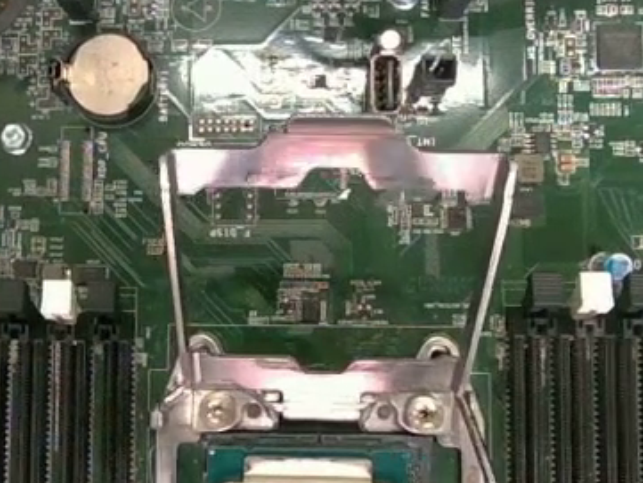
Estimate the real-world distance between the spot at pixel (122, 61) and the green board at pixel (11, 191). 4.1 centimeters
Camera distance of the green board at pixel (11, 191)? 16.7 centimeters
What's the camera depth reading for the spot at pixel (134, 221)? 16.7 centimeters
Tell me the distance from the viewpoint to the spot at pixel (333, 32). 17.5 centimeters
